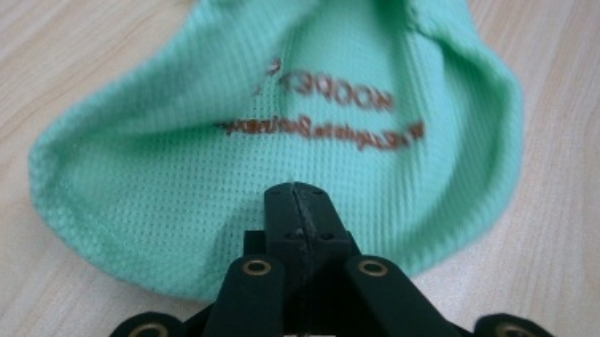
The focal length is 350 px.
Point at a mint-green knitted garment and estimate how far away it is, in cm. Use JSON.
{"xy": [347, 96], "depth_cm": 11.5}
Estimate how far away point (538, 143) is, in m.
0.131
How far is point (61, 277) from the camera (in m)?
0.107
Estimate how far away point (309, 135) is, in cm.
10.4
